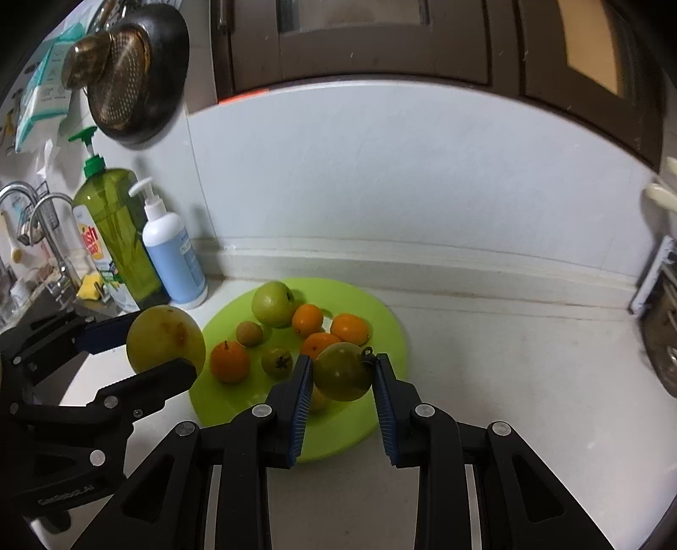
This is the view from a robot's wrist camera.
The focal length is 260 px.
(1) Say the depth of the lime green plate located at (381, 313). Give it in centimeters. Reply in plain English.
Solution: Looking through the camera, the lime green plate located at (381, 313) is about 27.5 cm away.
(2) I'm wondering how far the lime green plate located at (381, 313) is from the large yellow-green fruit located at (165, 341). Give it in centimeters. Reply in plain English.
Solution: The estimated distance from the lime green plate located at (381, 313) to the large yellow-green fruit located at (165, 341) is 21.3 cm.
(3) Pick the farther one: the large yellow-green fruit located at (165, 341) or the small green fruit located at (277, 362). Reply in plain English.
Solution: In this photo, of the large yellow-green fruit located at (165, 341) and the small green fruit located at (277, 362), the more distant one is the small green fruit.
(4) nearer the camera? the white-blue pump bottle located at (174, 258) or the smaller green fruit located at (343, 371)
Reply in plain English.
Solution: Between the white-blue pump bottle located at (174, 258) and the smaller green fruit located at (343, 371), the lens is nearest to the smaller green fruit.
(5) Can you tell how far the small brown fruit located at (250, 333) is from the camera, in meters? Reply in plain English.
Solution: The distance from the camera to the small brown fruit located at (250, 333) is 0.256 m.
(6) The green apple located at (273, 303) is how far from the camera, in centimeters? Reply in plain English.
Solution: Measured from the camera, the green apple located at (273, 303) is 26.2 cm away.
